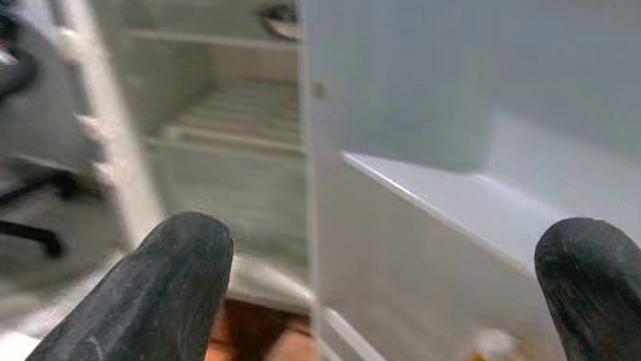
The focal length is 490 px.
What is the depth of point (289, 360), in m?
0.776
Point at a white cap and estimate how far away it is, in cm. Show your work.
Pixel: (496, 345)
Edge pixels: (476, 337), (514, 356)
Size in pixels = √((514 - 476)² + (356 - 337)²) = 42 px
True size ≈ 3.7 cm
Depth = focal length · true size / size in pixels = 490 · 3.7 / 42 = 43.2 cm
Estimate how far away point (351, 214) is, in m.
0.479
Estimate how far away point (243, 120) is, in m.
0.813
